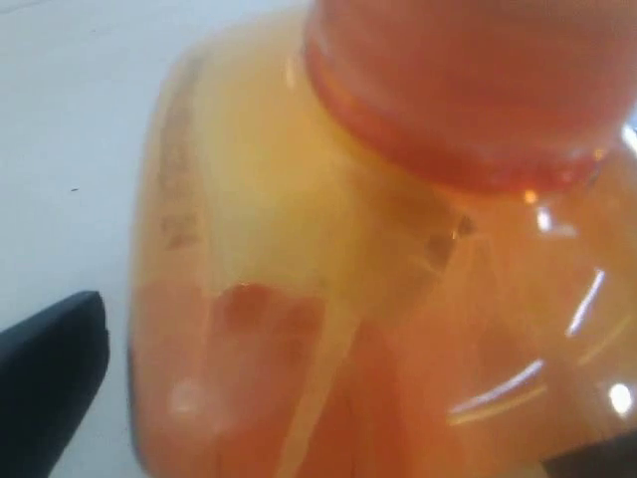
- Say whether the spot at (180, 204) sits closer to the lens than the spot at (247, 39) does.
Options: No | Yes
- Yes
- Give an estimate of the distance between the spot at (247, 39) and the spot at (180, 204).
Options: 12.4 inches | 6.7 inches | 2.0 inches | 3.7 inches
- 6.7 inches
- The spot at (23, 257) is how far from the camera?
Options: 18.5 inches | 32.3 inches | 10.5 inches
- 10.5 inches
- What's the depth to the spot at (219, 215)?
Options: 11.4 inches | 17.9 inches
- 11.4 inches
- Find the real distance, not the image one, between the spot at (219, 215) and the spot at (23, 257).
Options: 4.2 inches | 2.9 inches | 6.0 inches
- 4.2 inches
